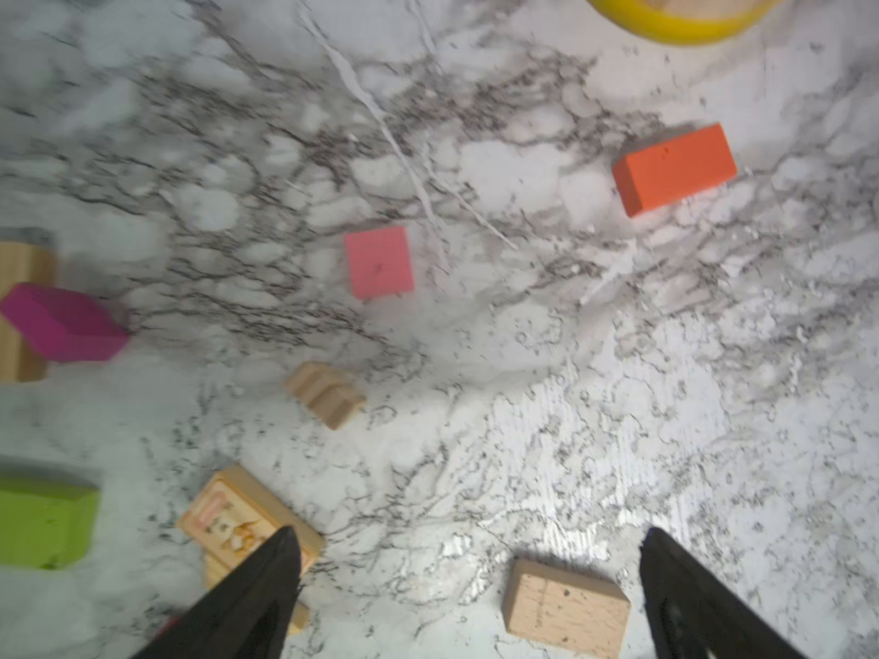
(1) If y grows downward from the top of the photo, does the pink block at (377, 250) have a bigger y than the tan block at (564, 609)?
Solution: no
(2) Seen by the camera, which item is not farther left, the pink block at (377, 250) or the tan block at (564, 609)?
Solution: the tan block
(3) If the image is covered over from the top downward, is the tan block at (564, 609) hidden before the pink block at (377, 250)?
Solution: no
(4) From the camera's view, which side of the tan block at (564, 609) faces away from the pink block at (377, 250), right or left, so a sideways reach there won't hit the pink block at (377, 250)?
Solution: right
